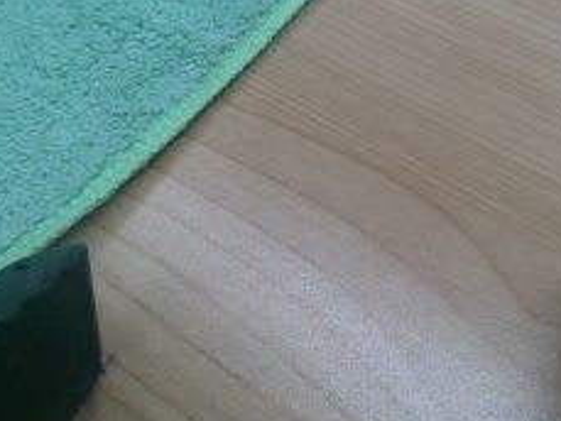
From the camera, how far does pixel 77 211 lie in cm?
11.1

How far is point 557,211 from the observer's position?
10.6cm

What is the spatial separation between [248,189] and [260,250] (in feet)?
0.047

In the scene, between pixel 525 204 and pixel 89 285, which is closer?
pixel 89 285

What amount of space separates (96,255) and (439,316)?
67 mm

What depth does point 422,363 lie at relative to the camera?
0.093 m

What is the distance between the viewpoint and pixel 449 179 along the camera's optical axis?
11.1cm

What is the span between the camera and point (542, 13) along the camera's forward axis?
0.133 metres

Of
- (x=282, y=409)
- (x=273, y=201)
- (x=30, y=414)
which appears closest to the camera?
(x=30, y=414)

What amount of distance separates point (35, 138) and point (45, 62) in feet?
0.074

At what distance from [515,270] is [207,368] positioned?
0.201 feet

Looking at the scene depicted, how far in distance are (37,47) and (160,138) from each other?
0.043m

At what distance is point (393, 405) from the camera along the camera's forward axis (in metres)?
0.090

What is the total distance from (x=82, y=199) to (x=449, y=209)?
0.076 m

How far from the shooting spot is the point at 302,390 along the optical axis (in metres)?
0.092

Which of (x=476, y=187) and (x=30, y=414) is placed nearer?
(x=30, y=414)

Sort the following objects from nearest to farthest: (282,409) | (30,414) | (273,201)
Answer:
(30,414)
(282,409)
(273,201)

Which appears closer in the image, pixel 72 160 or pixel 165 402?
pixel 165 402

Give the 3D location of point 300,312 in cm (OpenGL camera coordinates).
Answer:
(0.4, -1.9, -9.9)

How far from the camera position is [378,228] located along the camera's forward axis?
10.6cm

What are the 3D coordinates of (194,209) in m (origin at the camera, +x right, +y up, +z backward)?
(-0.017, 0.000, -0.111)

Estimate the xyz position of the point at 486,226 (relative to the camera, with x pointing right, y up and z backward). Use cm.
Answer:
(4.2, -0.3, -10.5)

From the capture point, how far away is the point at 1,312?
0.065m
